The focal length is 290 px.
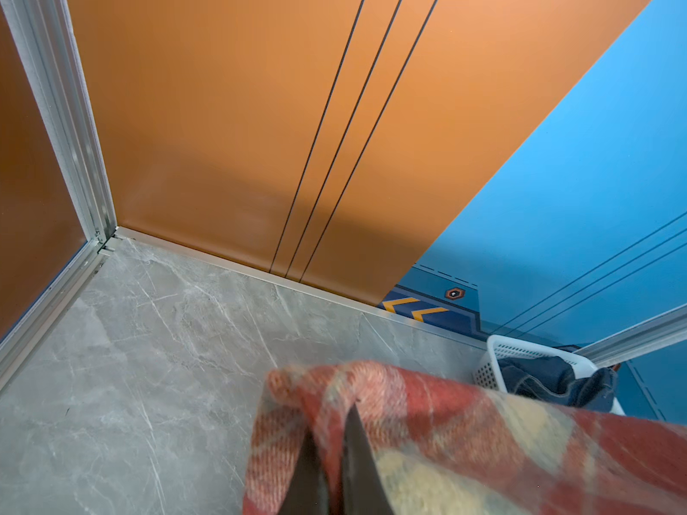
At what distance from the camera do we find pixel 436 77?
362 mm

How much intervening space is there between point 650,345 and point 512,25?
2.557 ft

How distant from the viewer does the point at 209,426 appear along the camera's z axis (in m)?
0.439

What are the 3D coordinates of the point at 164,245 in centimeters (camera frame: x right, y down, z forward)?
(-36.4, -2.3, 57.6)

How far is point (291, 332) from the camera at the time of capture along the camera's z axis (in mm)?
580

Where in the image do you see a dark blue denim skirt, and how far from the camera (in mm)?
(557, 383), 631 mm

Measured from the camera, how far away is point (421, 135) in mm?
416

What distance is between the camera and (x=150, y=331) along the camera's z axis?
0.478 metres

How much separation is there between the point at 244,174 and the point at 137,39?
0.202 meters

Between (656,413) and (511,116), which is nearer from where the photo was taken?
(511,116)

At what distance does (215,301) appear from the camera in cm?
55.4

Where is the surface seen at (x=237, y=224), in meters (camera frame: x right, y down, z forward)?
(-0.210, -0.062, 0.563)

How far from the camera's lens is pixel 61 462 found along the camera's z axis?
0.357 meters

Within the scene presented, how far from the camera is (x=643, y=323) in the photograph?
70.4 cm

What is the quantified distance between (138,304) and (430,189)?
0.533m

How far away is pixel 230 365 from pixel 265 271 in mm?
219

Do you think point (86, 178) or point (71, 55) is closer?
point (71, 55)
